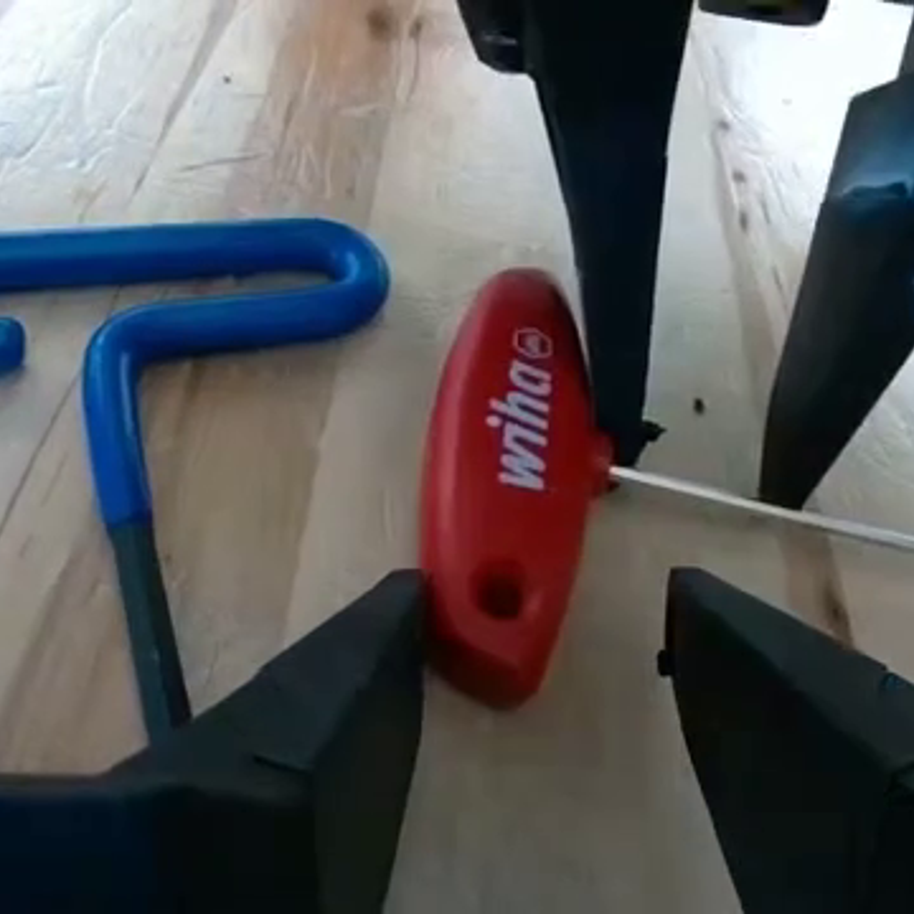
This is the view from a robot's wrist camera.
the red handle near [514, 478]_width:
2.3 cm.
